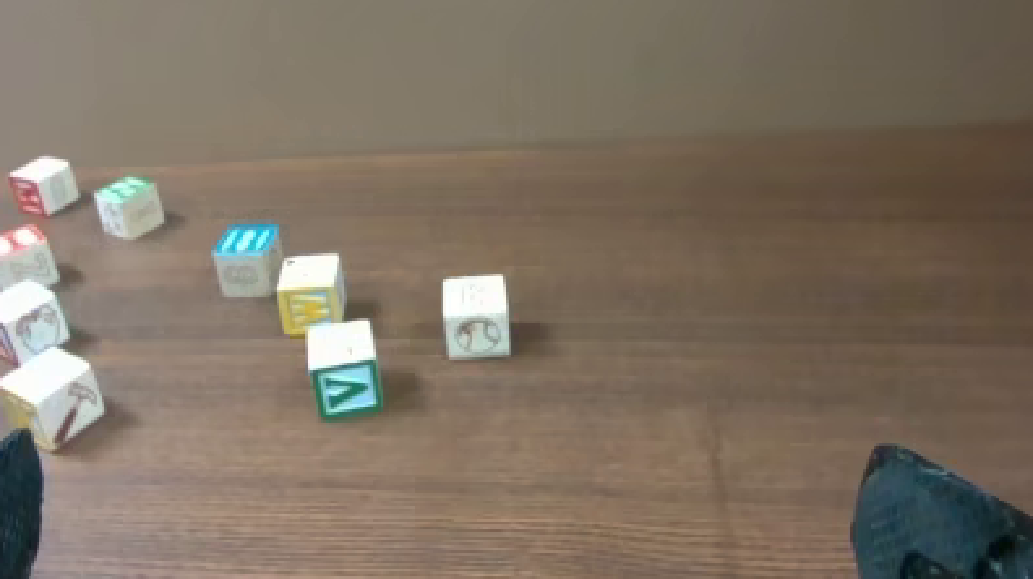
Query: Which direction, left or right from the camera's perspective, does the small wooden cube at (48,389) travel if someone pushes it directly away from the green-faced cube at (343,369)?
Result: left
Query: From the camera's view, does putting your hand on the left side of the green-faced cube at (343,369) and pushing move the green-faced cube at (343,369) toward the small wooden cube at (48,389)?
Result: no
